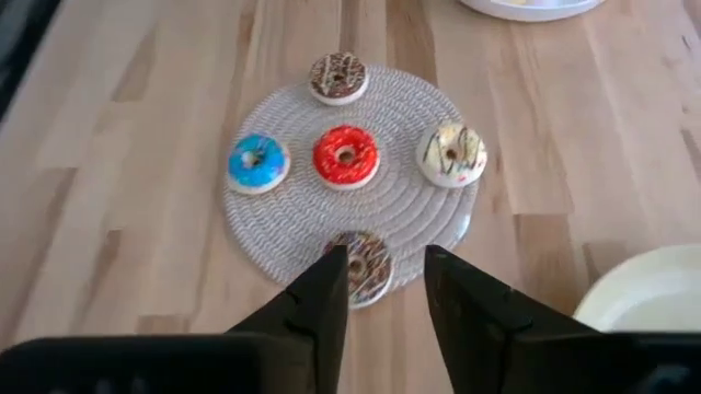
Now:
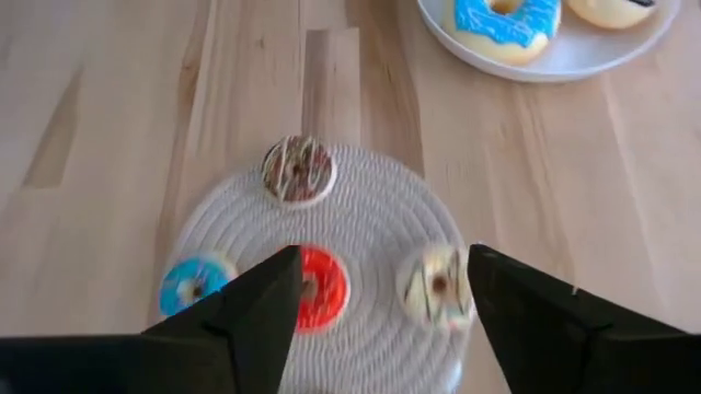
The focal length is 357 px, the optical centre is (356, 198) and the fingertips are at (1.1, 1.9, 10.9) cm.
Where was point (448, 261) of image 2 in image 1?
[458, 132]
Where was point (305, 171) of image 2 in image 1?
[344, 76]
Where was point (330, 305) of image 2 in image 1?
[365, 162]
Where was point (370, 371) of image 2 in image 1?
[396, 223]
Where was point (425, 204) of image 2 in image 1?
[439, 104]
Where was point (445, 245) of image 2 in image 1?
[455, 123]
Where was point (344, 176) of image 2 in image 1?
[374, 86]
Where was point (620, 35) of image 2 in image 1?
out of view
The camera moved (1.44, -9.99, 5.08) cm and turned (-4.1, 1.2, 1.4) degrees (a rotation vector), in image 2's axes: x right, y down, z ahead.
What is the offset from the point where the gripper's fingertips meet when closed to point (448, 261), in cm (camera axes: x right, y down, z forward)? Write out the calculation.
In image 1: (458, 132)
Lens distortion: small
With the camera's turn undone = (458, 132) rotated by (4.1, -1.2, -1.4) degrees = (450, 103)
Parallax in y = 103 - 261 = -158 px
Pixels from centre = 103 - 198 = -95 px
Depth = (focal length × move down - pixels from centre × move ahead) / parallax = (357 × (-9.99) - (-95) × 5.08) / (-158) = (-3566.43 - (-482.6)) / (-158) = -3083.83 / (-158) = 19.5 cm
Right of the camera = (x - centre x) × depth / focal length = (448 - 356) × 19.5 / 357 = 5.0 cm
Down from the camera = (y - centre y) × depth / focal length = (261 - 198) × 19.5 / 357 = 3.4 cm
From the fingertips = (right, down, depth) - fingertips = (5.0, 3.4, 19.5) - (1.1, 1.9, 10.9) = (3.9, 1.5, 8.6) cm
Between the fingers? no
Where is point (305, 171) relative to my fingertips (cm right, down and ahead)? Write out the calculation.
In image 1: (344, 76)
Lens distortion: small
With the camera's turn undone = (344, 76) rotated by (4.1, -1.2, -1.4) degrees = (333, 47)
Parallax in y = 47 - 171 = -124 px
Pixels from centre = 47 - 198 = -151 px
Depth = (focal length × move down - pixels from centre × move ahead) / parallax = (357 × (-9.99) - (-151) × 5.08) / (-124) = (-3566.43 - (-767.08)) / (-124) = -2799.35 / (-124) = 22.6 cm
Right of the camera = (x - centre x) × depth / focal length = (305 - 356) × 22.6 / 357 = -3.2 cm
Down from the camera = (y - centre y) × depth / focal length = (171 - 198) × 22.6 / 357 = -1.7 cm
From the fingertips = (right, down, depth) - fingertips = (-3.2, -1.7, 22.6) - (1.1, 1.9, 10.9) = (-4.3, -3.6, 11.7) cm
Between the fingers? no
